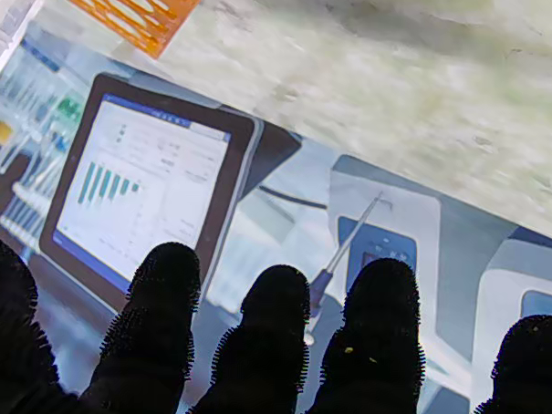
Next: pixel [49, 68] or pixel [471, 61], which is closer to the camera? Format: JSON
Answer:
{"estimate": "pixel [471, 61]"}
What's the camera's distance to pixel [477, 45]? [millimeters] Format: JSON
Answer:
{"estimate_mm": 251}
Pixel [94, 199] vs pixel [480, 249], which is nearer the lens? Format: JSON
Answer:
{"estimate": "pixel [480, 249]"}
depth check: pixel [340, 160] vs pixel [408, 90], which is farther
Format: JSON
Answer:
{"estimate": "pixel [340, 160]"}
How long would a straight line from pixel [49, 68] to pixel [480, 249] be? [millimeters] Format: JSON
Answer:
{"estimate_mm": 910}
